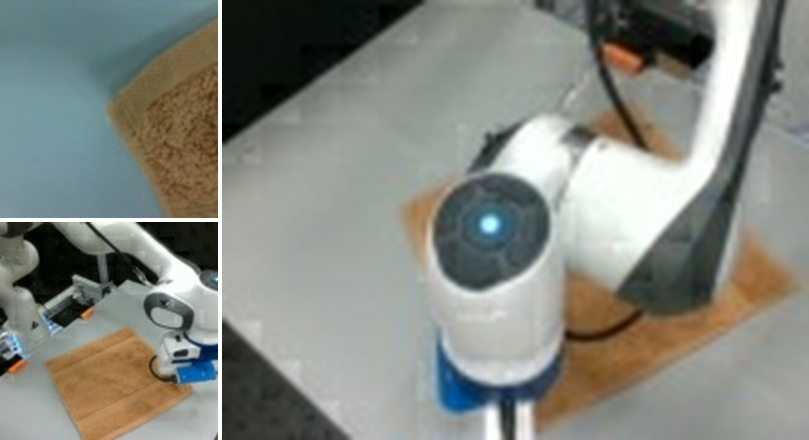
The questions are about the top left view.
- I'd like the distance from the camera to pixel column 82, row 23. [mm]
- 116 millimetres
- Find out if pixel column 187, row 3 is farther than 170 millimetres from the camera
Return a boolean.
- false
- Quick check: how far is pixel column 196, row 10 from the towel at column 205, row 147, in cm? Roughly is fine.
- 5 centimetres
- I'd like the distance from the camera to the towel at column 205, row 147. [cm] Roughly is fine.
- 12 centimetres
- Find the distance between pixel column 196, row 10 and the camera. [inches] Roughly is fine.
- 4 inches
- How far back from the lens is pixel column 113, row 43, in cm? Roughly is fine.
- 12 centimetres
